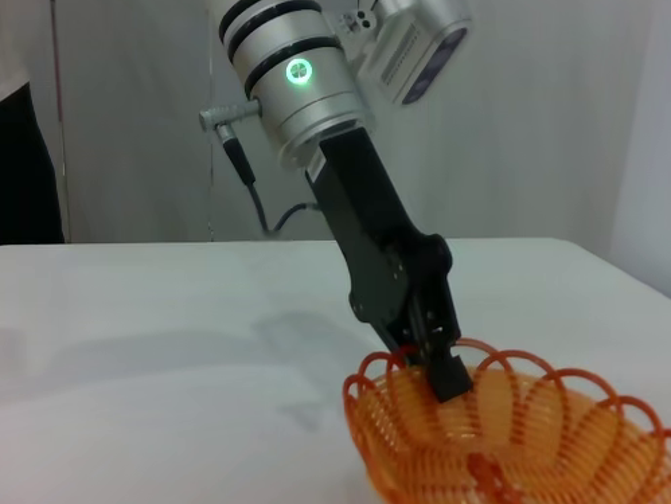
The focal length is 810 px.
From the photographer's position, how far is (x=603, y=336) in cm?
63.1

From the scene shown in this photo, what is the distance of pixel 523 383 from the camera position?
0.425m

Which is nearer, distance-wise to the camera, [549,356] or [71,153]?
[549,356]

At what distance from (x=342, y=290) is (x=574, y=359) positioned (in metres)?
0.198

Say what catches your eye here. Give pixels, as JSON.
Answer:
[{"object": "basket", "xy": [538, 468]}]

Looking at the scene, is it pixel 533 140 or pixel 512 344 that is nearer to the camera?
pixel 512 344

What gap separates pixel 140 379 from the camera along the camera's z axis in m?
0.518

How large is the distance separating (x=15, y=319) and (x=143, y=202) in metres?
1.377

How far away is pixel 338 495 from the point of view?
0.418 m

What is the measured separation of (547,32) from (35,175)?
765mm

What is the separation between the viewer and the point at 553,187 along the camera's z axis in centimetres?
114.7

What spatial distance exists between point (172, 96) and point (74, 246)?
1.189 m

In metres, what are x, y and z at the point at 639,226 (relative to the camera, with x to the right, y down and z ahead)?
(0.300, -0.025, 0.805)

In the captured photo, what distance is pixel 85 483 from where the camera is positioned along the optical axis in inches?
16.24

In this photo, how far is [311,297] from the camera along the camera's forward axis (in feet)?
2.187

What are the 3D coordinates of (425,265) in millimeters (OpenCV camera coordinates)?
(44, 7, 399)

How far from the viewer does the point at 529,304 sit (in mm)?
685
